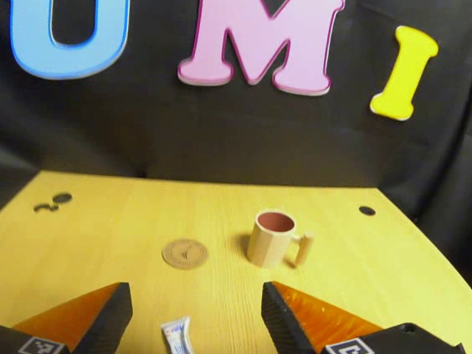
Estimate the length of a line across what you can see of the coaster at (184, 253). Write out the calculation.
Real size ≈ 9.0 cm
Edges: (161, 254), (207, 254)
Size in pixels = 207 − 161 = 46 px
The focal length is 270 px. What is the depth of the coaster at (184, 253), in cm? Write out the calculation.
Distance from the camera = focal length × real size / size in pixels = 270 × 9.0 / 46 = 52.8 cm
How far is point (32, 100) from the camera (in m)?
0.55
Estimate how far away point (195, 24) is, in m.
0.47
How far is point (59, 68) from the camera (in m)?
0.49
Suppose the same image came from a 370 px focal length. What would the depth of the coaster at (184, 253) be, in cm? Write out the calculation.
Distance from the camera = focal length × real size / size in pixels = 370 × 9.0 / 46 = 72.4 cm
